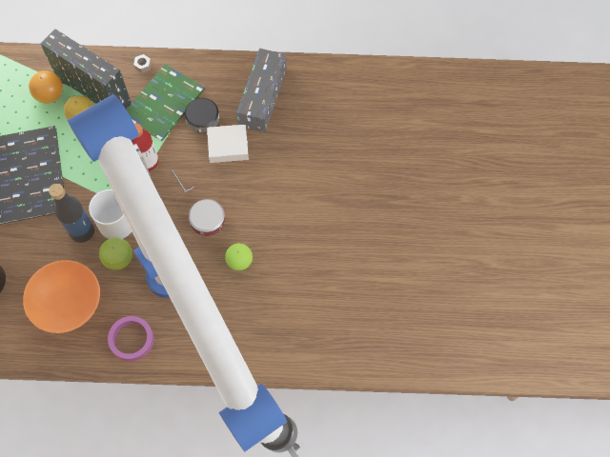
[request] For this image, determine the depth of the surface at x=391, y=174. In m, please.
[reply] The distance between the lens and the surface at x=391, y=174 is 2.01 m.
[request] Camera distance of the bottle at x=71, y=214 (m)?
[reply] As far as I can tell, the bottle at x=71, y=214 is 1.80 m from the camera.
[request] I'm checking: the mug at x=109, y=212 further than 1.3 m from the camera?
[reply] Yes.
[request] From this vantage point, how far off is the surface at x=379, y=200 (m)?
[reply] From the lens, the surface at x=379, y=200 is about 1.99 m away.
